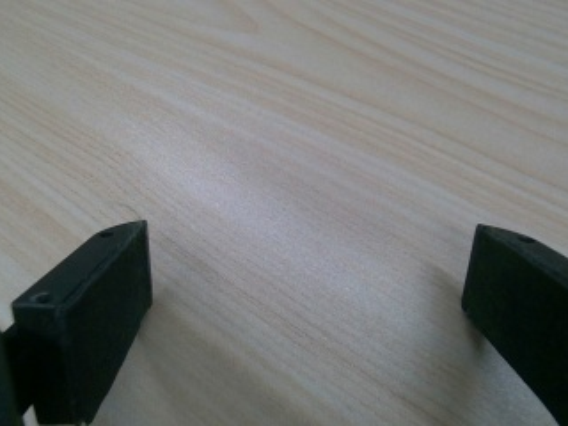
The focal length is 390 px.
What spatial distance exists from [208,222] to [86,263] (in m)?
0.052

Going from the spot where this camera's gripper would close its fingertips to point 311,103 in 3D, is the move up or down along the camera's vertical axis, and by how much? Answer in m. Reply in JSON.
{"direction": "up", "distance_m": 0.045}

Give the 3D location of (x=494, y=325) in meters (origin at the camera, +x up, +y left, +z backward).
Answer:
(-0.023, -0.043, -0.080)

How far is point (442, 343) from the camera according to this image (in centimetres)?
9.9

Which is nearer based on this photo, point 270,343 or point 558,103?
point 270,343

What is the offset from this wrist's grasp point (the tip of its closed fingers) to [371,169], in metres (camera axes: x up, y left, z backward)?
(0.020, -0.023, -0.011)

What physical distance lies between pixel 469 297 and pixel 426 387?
2.5cm

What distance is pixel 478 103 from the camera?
0.457 ft

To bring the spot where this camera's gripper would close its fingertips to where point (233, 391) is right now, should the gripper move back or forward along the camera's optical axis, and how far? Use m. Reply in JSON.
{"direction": "back", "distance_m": 0.021}

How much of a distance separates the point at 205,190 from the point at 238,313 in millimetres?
39

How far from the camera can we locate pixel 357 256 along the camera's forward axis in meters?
0.110

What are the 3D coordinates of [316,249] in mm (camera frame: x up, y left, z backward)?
(-10, -9, -110)

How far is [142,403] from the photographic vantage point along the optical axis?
0.090 meters

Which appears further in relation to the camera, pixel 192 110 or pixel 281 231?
pixel 192 110

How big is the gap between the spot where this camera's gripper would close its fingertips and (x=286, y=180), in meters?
0.019

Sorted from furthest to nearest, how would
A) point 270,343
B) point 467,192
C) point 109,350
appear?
point 467,192 → point 270,343 → point 109,350

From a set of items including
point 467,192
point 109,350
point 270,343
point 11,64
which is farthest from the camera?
point 11,64

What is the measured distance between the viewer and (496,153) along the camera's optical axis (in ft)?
0.423

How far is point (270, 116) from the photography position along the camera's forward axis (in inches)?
5.23

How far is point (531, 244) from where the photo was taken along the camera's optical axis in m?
0.076

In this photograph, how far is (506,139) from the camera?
0.132 m

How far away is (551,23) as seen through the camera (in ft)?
0.529

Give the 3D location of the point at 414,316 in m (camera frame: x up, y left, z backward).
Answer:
(-0.027, -0.034, -0.102)

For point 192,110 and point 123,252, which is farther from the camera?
point 192,110

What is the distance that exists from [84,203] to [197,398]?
0.217 feet

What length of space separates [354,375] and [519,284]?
4.3cm

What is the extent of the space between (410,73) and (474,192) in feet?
0.174
